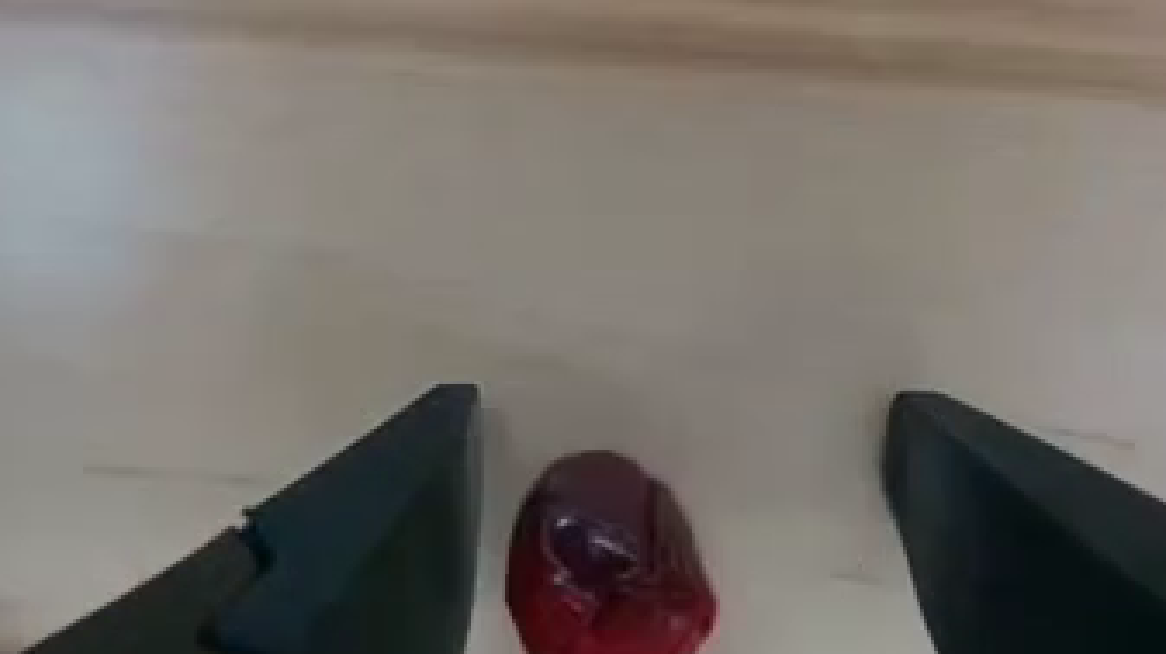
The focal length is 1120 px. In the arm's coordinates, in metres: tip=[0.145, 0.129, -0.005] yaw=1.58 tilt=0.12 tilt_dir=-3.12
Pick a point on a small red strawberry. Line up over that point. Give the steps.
Small red strawberry: pixel (607, 583)
Where the gripper would land: (691, 419)
Error right in the picture ≈ -0.009 m
Error up in the picture ≈ -0.011 m
Picture right, in the arm's axes = (cos(yaw), sin(yaw)) = (cos(1.58), sin(1.58)) = (-0.009, 1.000)
Picture up, in the arm's axes = (-sin(yaw), cos(yaw)) = (-1.000, -0.009)
Move = error right × picture right + error up × picture up = -0.009 × (-0.009, 1.000) + (-0.011) × (-1.000, -0.009) = (0.011, -0.009) m
Target = tip + move = (0.145, 0.129) + (0.011, -0.009) = (0.156, 0.120) m
Length of the move = √(0.011² + (-0.009)²) = 0.014 m
Lined up to begin with (within 0.02 m)? 0.014 < 0.02, so yes
